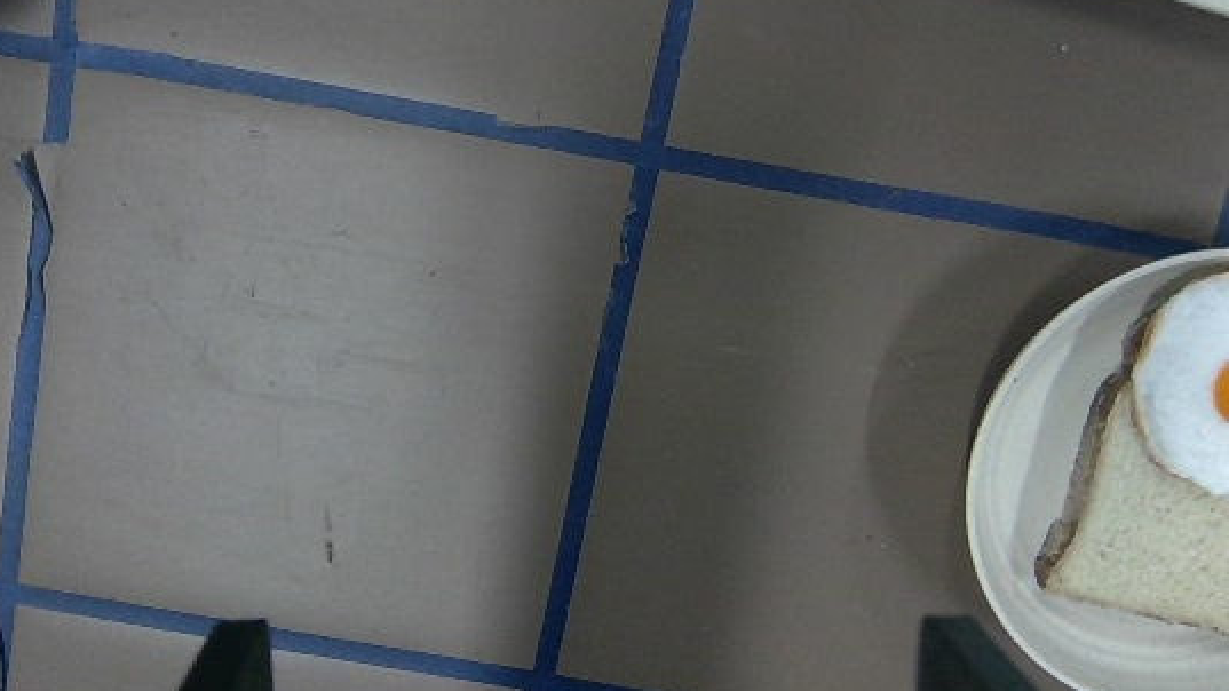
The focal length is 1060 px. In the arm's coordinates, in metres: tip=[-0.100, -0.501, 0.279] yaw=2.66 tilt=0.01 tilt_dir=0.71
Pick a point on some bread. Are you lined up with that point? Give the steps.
Bread: pixel (1140, 536)
Spot straight below the gripper: (541, 315)
Offset right in the image ≈ 0.247 m
Offset up in the image ≈ -0.097 m
Image right, in the arm's axes = (cos(yaw), sin(yaw)) = (cos(2.66), sin(2.66)) = (-0.886, 0.463)
Image up, in the arm's axes = (-sin(yaw), cos(yaw)) = (-0.463, -0.886)
Move = offset right × image right + offset up × image up = 0.247 × (-0.886, 0.463) + (-0.097) × (-0.463, -0.886) = (-0.174, 0.200) m
New position = tip + move = (-0.100, -0.501) + (-0.174, 0.200) = (-0.274, -0.301) m
Length of the move = √((-0.174)² + 0.200²) = 0.265 m
Lined up (within 0.02 m)? 0.265 ≥ 0.02, so no
